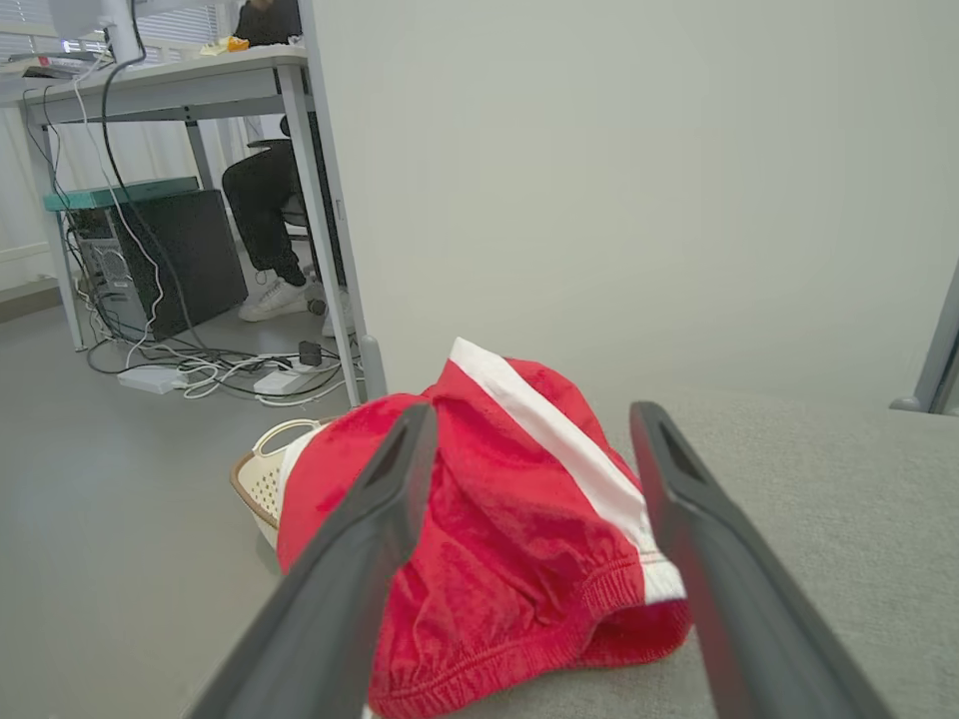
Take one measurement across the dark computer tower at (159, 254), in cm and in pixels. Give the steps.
Actual size ≈ 41.8 cm
Edge pixels: (144, 201), (181, 331)
Size in pixels = √((181 - 144)² + (331 - 201)²) = 135 px
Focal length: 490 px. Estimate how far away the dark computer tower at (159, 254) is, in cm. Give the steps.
Distance from the camera = focal length × actual size / size in pixels = 490 × 41.8 / 135 = 151.7 cm
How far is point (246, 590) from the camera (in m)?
0.742
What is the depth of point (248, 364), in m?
1.487
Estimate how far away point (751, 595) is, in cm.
6.2
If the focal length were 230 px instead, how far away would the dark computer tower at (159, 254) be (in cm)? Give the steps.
Distance from the camera = focal length × actual size / size in pixels = 230 × 41.8 / 135 = 71.2 cm
